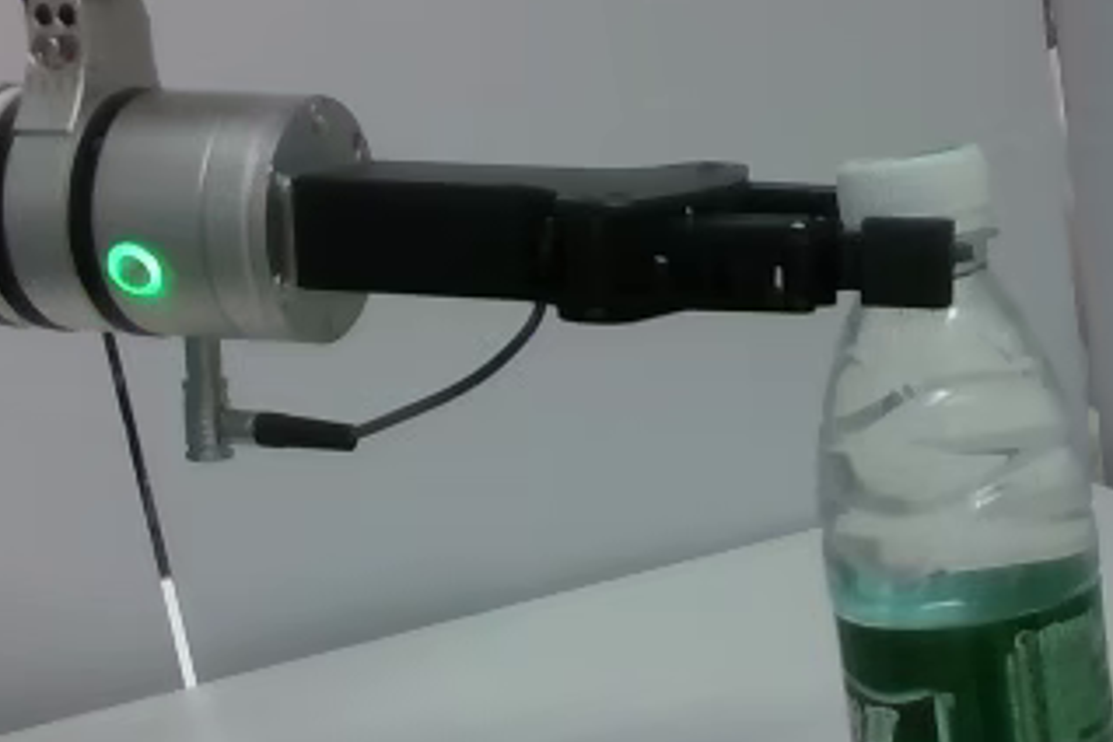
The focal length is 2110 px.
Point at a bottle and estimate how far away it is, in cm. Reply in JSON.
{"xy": [957, 498], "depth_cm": 44.1}
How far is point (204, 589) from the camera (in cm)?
83.6
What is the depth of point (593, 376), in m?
0.870
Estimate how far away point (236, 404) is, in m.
0.827
